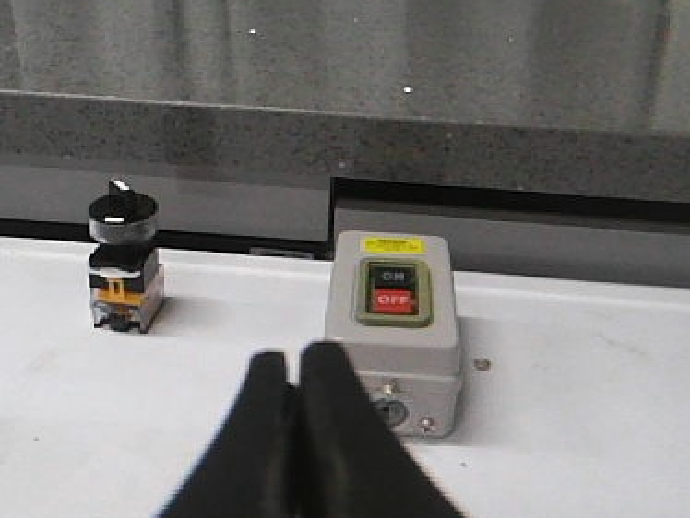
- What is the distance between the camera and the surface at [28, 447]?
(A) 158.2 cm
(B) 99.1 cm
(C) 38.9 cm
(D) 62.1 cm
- C
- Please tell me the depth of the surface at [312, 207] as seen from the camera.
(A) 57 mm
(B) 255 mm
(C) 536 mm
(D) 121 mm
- C
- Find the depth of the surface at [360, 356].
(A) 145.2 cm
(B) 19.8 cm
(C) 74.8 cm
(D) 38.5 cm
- D
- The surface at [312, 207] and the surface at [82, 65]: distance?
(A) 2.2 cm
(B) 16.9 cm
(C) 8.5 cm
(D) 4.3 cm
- B
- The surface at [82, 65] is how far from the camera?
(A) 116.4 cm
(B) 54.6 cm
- B
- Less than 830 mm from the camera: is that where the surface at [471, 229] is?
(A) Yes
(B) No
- A
